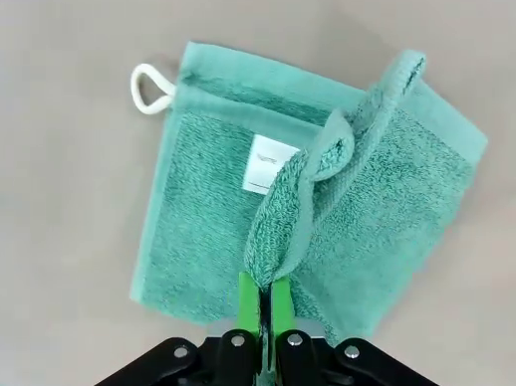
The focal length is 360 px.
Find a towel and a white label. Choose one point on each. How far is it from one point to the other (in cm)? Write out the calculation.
Towel: pixel (369, 208), depth ~ 20.6 cm
White label: pixel (267, 162), depth ~ 20.8 cm
Gap in the image plane ~ 6.5 cm
Depth gap = 20.8 - 20.6 = 0.2 cm
Total distance = sqrt(gap in the image plane**2 + depth gap**2) = sqrt(6.5**2 + 0.2**2) = 6.5 cm
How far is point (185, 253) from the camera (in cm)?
22.8
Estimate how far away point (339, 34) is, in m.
0.192
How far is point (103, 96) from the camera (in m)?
0.197
